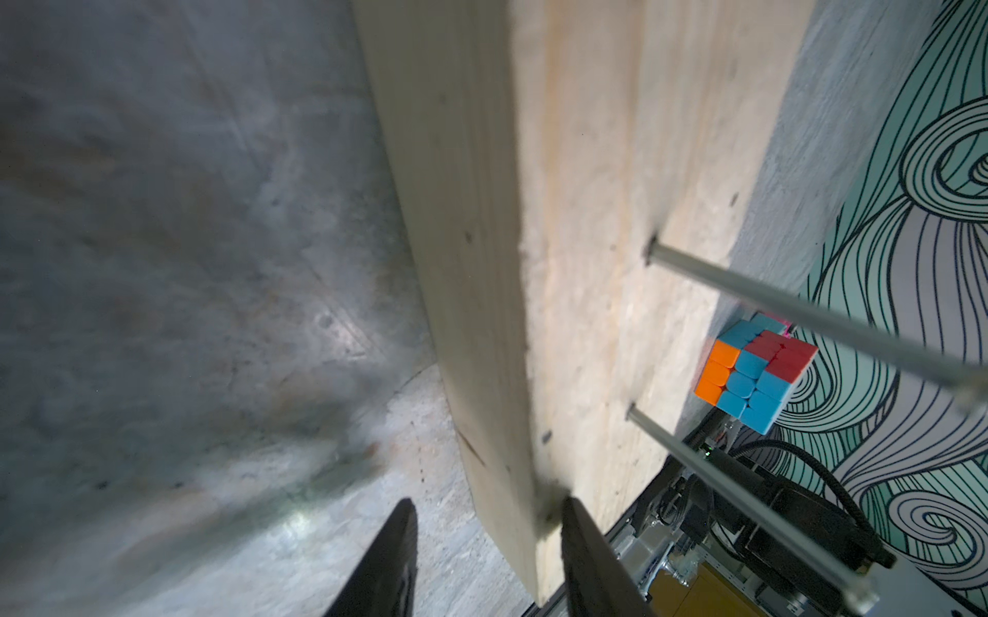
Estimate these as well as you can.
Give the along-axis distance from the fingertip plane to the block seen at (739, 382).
15.8 centimeters.

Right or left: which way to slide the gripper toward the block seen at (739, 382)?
Right.

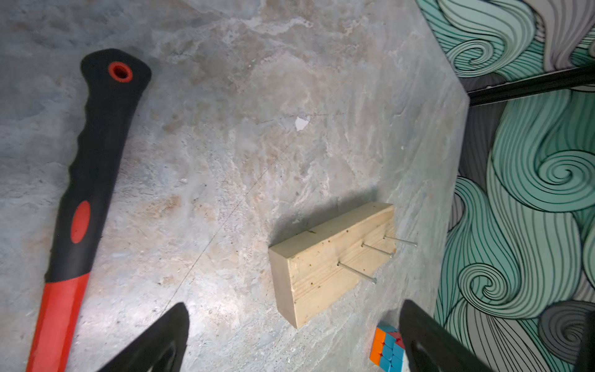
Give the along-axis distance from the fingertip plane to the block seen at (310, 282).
9.8 centimeters.

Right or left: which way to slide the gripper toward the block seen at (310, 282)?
Right.

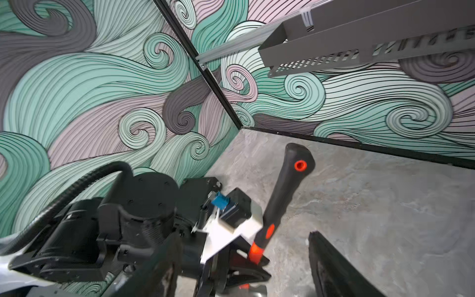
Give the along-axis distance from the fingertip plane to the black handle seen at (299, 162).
9.3 centimeters.

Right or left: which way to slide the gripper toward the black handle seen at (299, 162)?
Right.

